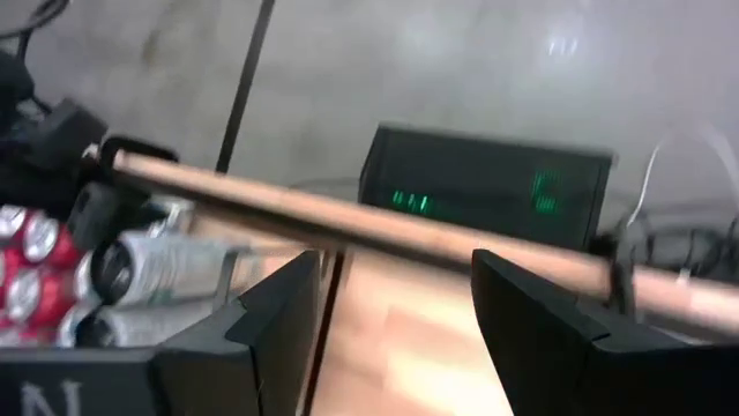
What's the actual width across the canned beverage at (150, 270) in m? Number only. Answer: 0.056
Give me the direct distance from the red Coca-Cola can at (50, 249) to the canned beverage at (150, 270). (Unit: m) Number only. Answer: 0.191
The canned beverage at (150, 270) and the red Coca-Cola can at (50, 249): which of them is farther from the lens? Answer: red Coca-Cola can
